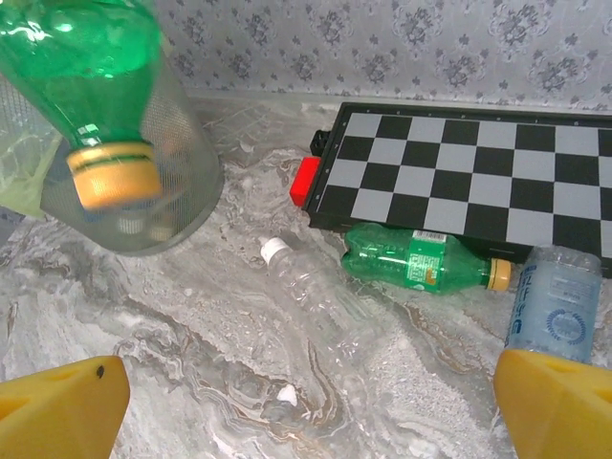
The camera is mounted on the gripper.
Q: how much further back is point (209, 98) compared to point (487, 136)
(Unit: inches) Use a full sentence.
A: The distance from the camera to point (209, 98) exceeds that to point (487, 136) by 9.1in.
Q: I'm wondering how far point (487, 136) is from point (462, 424). (Unit: inches) Use a full sentence.
A: The 3D distance between point (462, 424) and point (487, 136) comes to 12.1in.
Q: How far off is point (463, 212) from point (430, 23) (inches)? Use a full sentence.
A: Going straight from point (430, 23) to point (463, 212) covers 9.9in.
Q: From where this photo was taken, how far away is point (430, 23) (inches)? Use a full sentence.
A: Measured from the camera, point (430, 23) is 18.2in away.
Q: From where the camera stands, is point (463, 212) or point (565, 372) closer? Use a full sentence.
A: Out of point (463, 212) and point (565, 372), closest to the camera is point (565, 372).
Q: Give me the range from the camera to point (34, 153). (Unit: inches) Use a full sentence.
A: The camera is separated from point (34, 153) by 12.2in.
Q: Would you say point (462, 424) lies more than 6.6in from where the camera is? Yes or no?
A: yes
Q: From point (565, 372), how far is point (209, 98) (inches)? Use a full sentence.
A: Taking depth into account, point (565, 372) and point (209, 98) are 26.9in apart.
